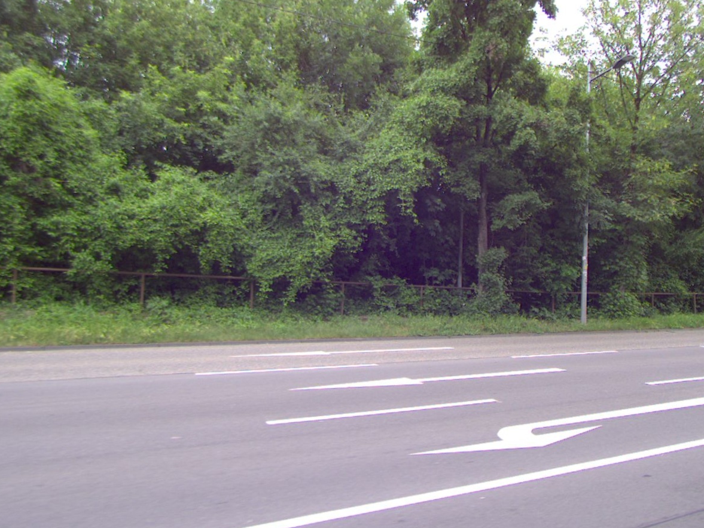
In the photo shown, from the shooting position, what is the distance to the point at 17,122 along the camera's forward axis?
40.9 feet

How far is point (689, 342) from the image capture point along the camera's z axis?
44.1ft

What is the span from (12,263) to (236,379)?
7351mm

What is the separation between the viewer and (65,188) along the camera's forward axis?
13.6m

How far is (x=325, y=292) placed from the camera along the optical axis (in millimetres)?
15808

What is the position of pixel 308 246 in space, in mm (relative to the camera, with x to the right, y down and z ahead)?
(-1090, -433, 14906)

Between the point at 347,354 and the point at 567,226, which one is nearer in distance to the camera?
the point at 347,354

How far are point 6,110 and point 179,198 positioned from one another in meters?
3.69

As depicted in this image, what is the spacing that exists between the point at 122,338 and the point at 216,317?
2463 mm

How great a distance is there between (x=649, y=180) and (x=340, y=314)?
39.2 feet

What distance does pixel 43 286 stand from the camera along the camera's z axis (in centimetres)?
1339

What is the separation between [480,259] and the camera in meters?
16.8

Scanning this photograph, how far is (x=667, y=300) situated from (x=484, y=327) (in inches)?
407

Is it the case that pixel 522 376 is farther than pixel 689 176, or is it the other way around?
pixel 689 176

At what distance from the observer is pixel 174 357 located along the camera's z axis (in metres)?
9.89

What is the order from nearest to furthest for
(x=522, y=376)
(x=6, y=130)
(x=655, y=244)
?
(x=522, y=376) → (x=6, y=130) → (x=655, y=244)

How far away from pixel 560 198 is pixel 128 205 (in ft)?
47.9

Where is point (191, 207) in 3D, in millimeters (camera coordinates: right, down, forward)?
(-3691, -1238, 13860)

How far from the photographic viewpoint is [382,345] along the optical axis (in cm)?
1210

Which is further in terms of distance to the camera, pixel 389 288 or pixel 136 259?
pixel 389 288

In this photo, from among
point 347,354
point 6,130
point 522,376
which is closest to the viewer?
point 522,376

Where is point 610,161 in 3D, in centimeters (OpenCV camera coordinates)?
(892, -339, 1998)

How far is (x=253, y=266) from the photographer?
14.7 meters
